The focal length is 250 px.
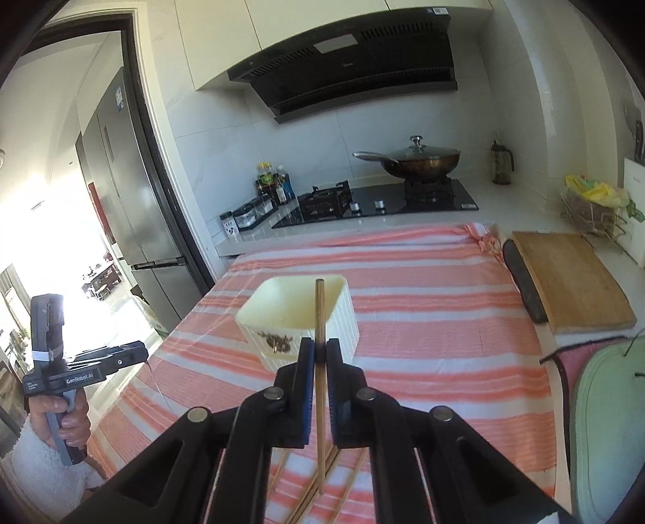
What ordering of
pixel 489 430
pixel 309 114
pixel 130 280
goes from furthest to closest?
pixel 130 280, pixel 309 114, pixel 489 430

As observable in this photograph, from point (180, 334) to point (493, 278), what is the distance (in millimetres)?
782

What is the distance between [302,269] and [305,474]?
53.4 cm

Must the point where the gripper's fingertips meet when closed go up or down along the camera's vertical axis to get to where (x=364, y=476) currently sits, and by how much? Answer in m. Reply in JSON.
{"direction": "down", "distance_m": 0.204}

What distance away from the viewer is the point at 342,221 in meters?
0.805

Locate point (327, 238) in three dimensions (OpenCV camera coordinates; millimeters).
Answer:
(28, -124, 755)

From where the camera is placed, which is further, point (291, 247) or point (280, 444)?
point (291, 247)

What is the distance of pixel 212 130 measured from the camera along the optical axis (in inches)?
36.01

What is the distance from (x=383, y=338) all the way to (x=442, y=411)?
36.1 centimetres

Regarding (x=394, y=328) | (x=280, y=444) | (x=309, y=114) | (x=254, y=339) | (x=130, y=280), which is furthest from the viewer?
(x=130, y=280)

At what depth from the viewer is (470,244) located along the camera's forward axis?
1.852ft

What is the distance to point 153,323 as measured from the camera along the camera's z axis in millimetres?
1846

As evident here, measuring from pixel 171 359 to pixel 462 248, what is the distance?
30.86 inches

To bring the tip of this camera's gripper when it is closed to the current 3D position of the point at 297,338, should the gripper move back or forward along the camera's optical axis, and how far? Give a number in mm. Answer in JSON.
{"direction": "forward", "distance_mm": 192}

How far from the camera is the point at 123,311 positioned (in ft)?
10.332

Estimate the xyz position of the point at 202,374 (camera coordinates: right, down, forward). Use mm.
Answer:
(-238, 198, 447)

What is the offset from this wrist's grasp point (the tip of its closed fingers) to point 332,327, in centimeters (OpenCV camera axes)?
(1.8, 2.7, 19.1)

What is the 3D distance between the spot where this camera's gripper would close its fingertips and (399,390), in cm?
25.5

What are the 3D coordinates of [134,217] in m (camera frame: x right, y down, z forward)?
(-0.982, -0.328, 1.025)

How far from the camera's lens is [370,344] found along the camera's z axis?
412 millimetres

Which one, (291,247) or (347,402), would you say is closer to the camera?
(347,402)

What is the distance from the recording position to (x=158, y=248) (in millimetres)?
1070

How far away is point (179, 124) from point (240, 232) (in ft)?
1.831

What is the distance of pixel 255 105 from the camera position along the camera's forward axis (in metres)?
1.101

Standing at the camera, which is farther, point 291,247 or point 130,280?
point 130,280

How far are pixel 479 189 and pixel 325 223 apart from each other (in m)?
0.640

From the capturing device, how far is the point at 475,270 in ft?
1.584
